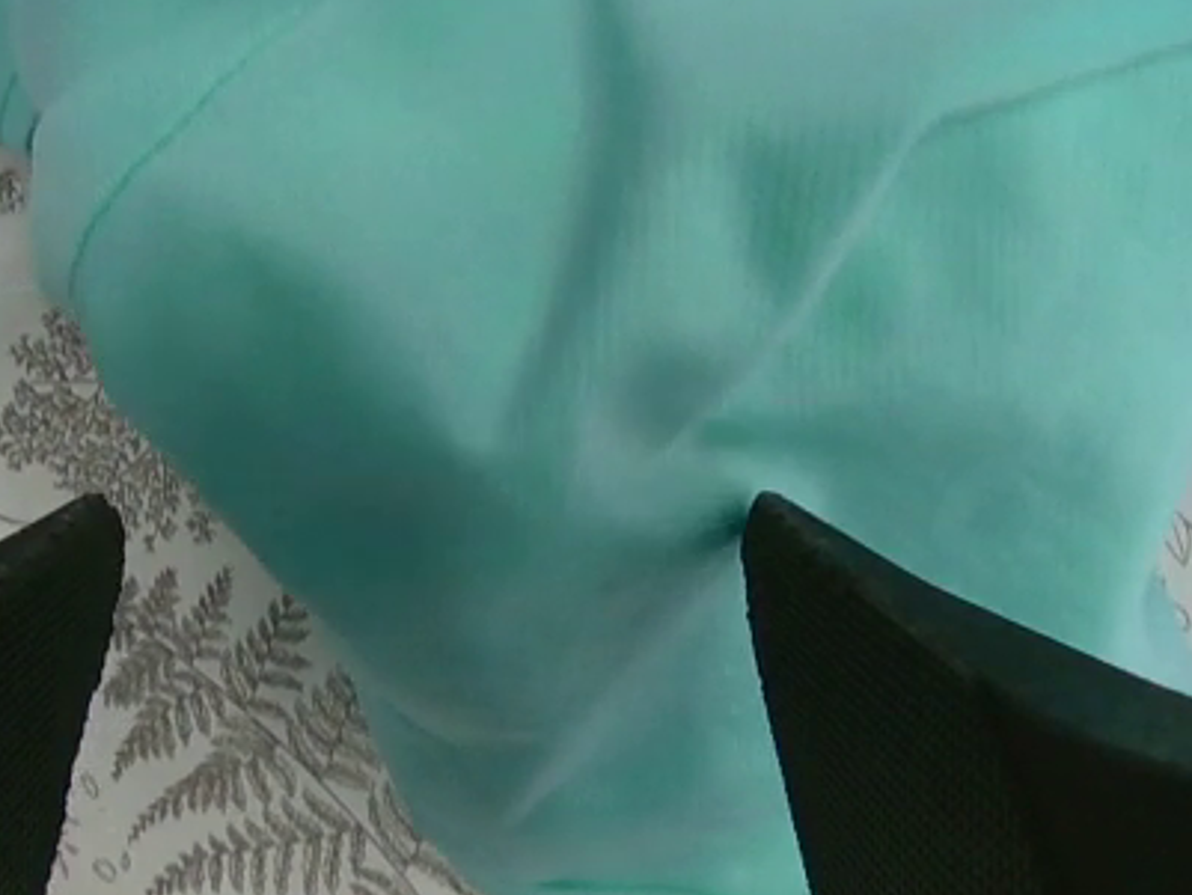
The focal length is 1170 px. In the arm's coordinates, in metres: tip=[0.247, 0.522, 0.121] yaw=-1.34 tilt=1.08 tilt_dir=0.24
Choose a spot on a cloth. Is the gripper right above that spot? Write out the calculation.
Cloth: at (566, 156)
Where the gripper would land: (427, 519)
Gap right in the picture: about 0.016 m
Gap up in the picture: about 0.038 m
Picture right, in the arm's axes = (cos(yaw), sin(yaw)) = (cos(-1.34), sin(-1.34)) = (0.229, -0.973)
Picture up, in the arm's axes = (-sin(yaw), cos(yaw)) = (0.973, 0.229)
Move = gap right * picture right + gap up * picture up = 0.016 * (0.229, -0.973) + 0.038 * (0.973, 0.229) = (0.041, -0.007) m
Target = tip + move = (0.247, 0.522) + (0.041, -0.007) = (0.288, 0.515) m
Distance to move = sqrt(0.041^2 + (-0.007)^2) = 0.042 m
Lined up (within 0.02 m)? 0.042 >= 0.02, so no
